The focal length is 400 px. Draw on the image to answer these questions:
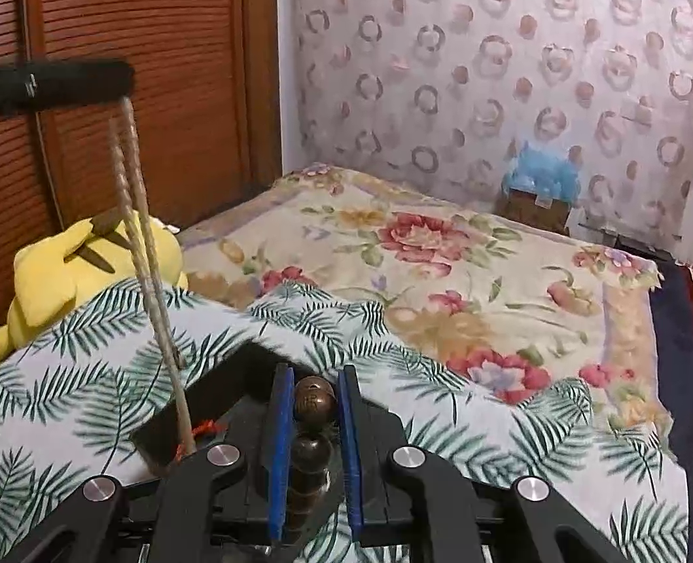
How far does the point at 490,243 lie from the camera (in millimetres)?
1148

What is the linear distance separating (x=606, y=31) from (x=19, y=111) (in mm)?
2062

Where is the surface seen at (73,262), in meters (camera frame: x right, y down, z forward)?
(-0.499, -0.034, 0.620)

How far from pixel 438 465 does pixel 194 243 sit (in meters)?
0.988

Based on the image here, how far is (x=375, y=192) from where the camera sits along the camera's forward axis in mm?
1392

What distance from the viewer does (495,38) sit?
5.114ft

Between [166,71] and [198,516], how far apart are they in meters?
1.168

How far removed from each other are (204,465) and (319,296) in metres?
0.815

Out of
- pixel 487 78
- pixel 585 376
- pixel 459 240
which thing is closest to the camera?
pixel 585 376

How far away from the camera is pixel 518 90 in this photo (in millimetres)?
1645

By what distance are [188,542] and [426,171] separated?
84.67 inches

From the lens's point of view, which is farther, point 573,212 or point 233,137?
point 573,212

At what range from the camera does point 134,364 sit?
0.356 m

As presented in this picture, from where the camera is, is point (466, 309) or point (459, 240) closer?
point (466, 309)

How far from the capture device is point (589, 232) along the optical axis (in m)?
1.763

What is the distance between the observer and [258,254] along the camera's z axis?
40.08 inches

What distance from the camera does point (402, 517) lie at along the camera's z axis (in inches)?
2.64

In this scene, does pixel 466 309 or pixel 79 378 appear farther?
pixel 466 309

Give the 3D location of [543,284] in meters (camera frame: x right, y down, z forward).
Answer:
(0.530, 0.008, 0.993)

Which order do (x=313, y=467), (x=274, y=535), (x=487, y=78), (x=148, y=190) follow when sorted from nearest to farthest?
(x=274, y=535) → (x=313, y=467) → (x=148, y=190) → (x=487, y=78)

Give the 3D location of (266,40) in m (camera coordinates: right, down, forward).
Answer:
(-0.403, -1.276, 1.830)

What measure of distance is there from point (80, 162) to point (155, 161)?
24.7cm

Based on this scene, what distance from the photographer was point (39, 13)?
0.529 meters
